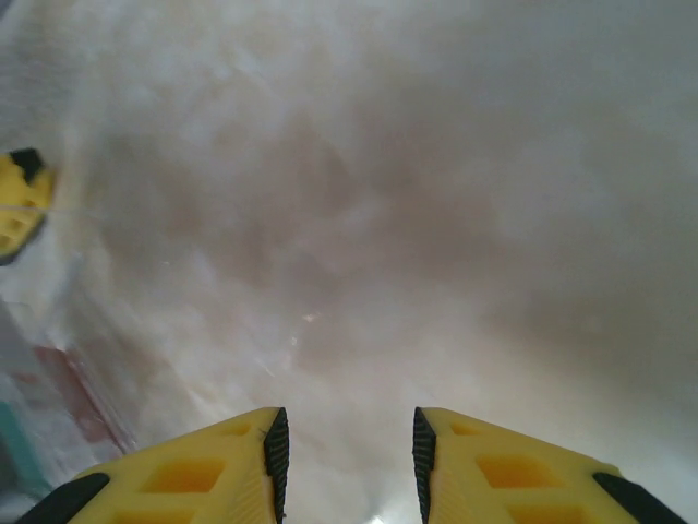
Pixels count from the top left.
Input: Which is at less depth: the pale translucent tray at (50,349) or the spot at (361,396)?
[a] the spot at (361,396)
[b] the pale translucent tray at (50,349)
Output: a
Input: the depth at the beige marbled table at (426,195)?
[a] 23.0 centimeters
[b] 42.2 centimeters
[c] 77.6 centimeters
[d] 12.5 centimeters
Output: d
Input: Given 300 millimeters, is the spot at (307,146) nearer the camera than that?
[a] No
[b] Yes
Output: b
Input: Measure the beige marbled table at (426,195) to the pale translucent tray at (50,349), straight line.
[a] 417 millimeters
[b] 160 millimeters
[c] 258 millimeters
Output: c
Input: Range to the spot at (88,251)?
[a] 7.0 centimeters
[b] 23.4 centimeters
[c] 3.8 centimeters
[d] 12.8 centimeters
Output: b
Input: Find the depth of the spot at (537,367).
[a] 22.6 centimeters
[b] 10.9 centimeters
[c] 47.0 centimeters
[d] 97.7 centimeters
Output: b
